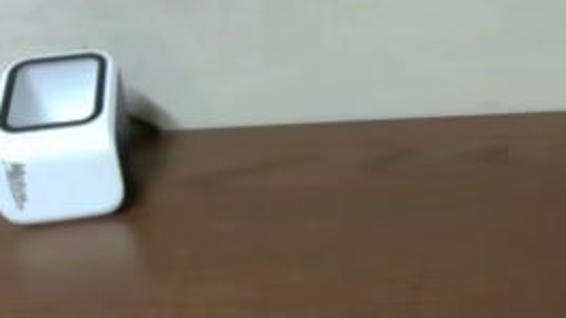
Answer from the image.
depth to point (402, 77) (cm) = 58.9
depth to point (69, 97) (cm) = 52.6
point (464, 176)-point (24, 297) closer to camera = point (24, 297)
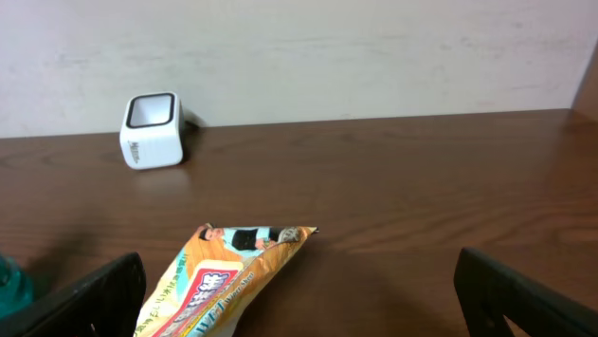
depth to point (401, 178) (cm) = 41.9
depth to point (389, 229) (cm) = 33.8
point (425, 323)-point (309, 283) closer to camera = point (425, 323)
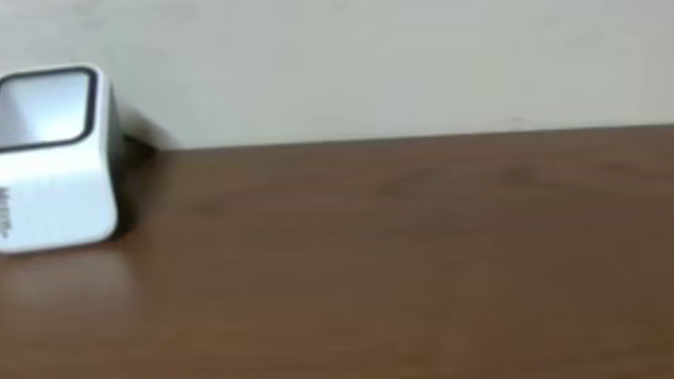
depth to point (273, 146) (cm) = 61.6
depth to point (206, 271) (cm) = 45.6
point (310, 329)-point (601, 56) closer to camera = point (310, 329)
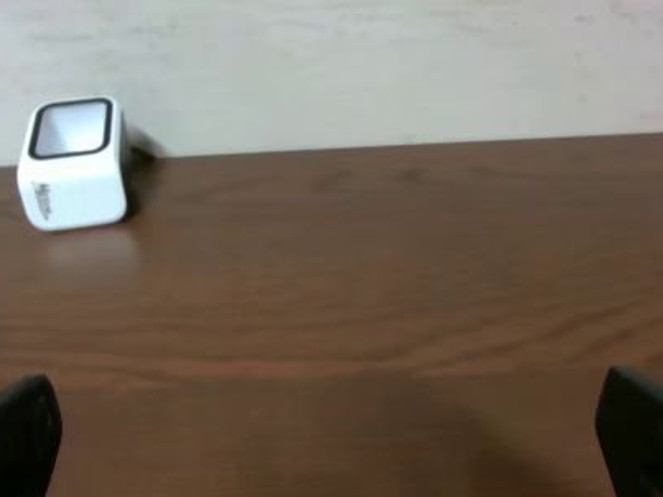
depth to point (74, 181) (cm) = 44.7
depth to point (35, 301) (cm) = 39.4
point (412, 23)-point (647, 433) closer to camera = point (647, 433)
